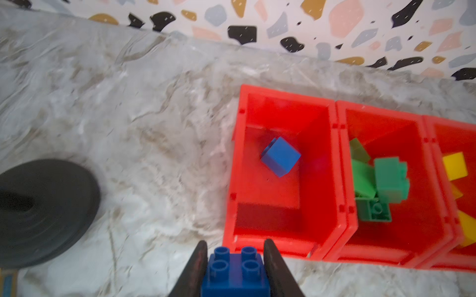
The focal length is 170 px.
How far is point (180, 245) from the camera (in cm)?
21.3
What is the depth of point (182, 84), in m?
0.277
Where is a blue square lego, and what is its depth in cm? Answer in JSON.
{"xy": [280, 156], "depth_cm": 22.4}
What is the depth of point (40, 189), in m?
0.188
